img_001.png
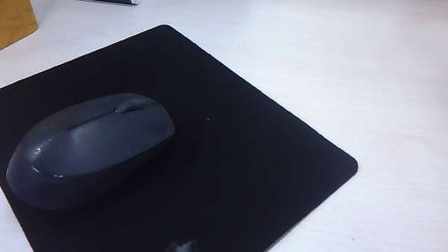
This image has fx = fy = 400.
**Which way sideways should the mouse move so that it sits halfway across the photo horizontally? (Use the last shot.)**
right

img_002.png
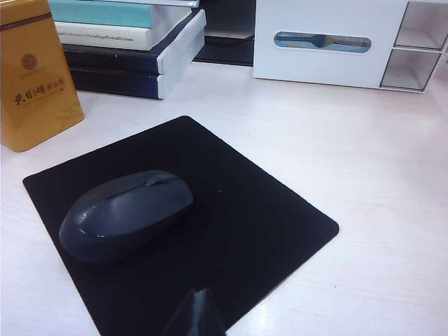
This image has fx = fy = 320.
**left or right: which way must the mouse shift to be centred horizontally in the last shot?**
right

